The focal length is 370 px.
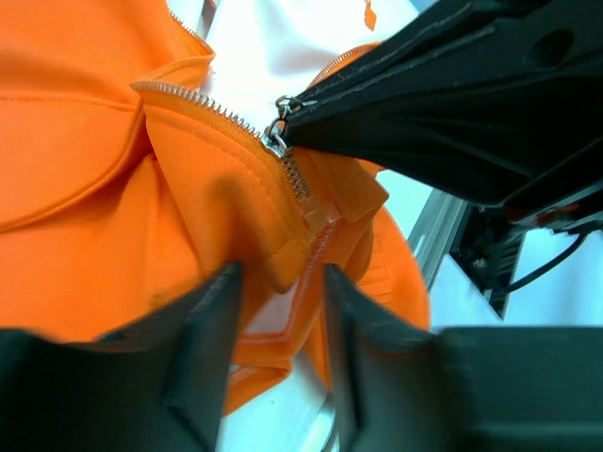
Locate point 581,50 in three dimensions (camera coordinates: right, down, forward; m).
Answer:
(0.057, -0.036, 0.073)

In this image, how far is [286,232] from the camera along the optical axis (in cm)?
13.2

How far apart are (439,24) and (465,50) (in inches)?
0.49

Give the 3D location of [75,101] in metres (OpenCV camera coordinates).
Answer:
(-0.121, -0.071, 0.202)

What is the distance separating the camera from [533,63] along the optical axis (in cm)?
8.0

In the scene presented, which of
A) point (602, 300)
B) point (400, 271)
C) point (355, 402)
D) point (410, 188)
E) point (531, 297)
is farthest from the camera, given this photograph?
point (602, 300)

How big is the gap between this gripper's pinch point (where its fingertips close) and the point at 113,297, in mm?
73

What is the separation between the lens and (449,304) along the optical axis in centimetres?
38.5

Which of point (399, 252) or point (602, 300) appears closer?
point (399, 252)

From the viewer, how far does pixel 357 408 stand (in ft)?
0.222

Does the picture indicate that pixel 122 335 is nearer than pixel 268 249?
Yes

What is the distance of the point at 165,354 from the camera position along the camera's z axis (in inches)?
2.65

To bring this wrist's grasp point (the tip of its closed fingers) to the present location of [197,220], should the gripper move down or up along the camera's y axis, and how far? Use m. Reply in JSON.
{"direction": "up", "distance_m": 0.020}

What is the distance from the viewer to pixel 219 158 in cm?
12.5

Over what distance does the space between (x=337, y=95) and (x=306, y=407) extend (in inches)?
9.11

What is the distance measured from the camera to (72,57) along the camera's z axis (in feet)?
0.674

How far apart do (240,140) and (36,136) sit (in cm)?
12.8

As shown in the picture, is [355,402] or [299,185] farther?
[299,185]

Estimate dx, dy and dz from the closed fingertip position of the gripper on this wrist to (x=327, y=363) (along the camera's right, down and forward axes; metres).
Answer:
(0.029, 0.079, 0.112)

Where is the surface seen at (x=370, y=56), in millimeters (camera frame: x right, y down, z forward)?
(23, -51, 109)

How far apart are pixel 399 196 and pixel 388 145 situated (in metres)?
0.281

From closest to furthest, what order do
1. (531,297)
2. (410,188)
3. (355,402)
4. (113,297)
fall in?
(355,402) < (113,297) < (410,188) < (531,297)

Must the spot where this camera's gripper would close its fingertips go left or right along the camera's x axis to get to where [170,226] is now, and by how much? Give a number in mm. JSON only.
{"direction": "left", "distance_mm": 44}

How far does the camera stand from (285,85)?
0.308 meters

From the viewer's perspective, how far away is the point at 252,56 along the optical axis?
29.8 cm

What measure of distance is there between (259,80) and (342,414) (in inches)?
10.55

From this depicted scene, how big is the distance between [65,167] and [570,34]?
203 millimetres
